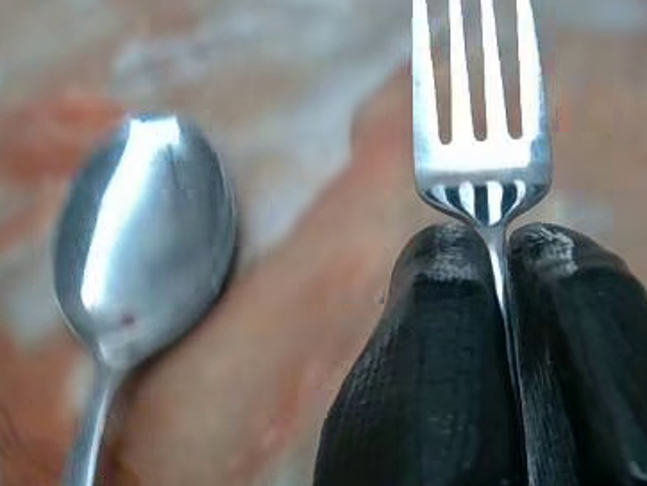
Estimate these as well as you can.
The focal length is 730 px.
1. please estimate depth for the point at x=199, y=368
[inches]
5.5 in
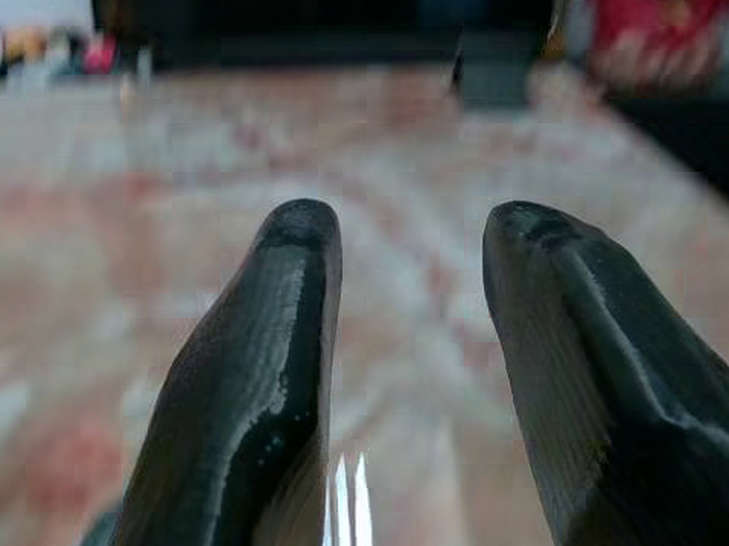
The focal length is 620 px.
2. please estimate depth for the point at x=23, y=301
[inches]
12.5 in
